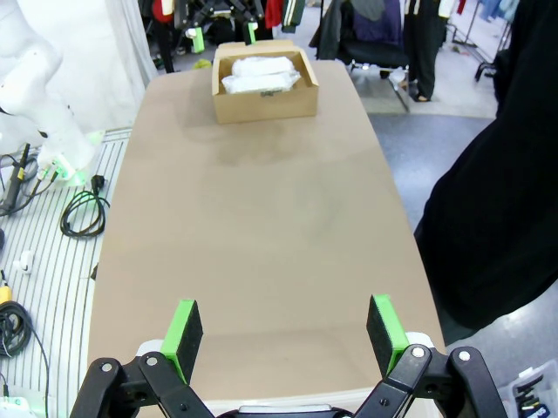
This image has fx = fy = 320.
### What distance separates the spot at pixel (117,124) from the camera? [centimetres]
Approximately 194.1 cm.

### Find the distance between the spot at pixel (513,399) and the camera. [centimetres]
It's 98.3 cm away.

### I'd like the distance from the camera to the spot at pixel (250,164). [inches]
It's 26.2 in away.

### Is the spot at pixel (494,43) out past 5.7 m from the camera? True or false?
False

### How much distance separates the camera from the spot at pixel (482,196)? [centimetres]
47.8 cm from the camera.

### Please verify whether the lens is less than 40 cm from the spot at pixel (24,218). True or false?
False

